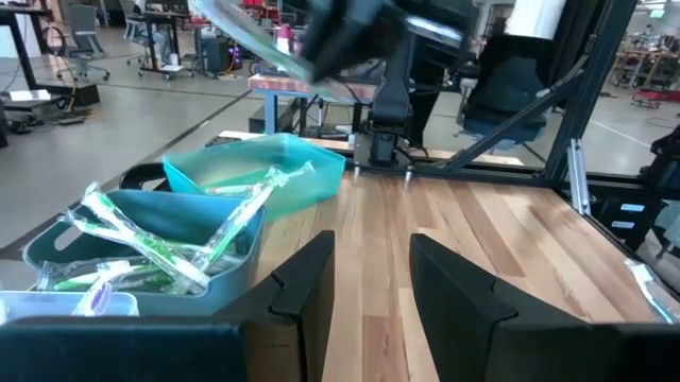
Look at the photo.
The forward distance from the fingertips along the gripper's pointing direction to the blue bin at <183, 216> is 30cm.
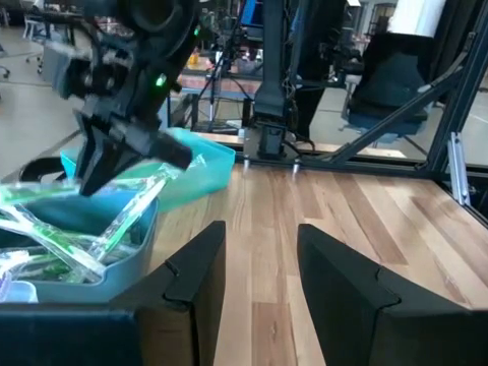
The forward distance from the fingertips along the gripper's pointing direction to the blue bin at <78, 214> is 30cm.
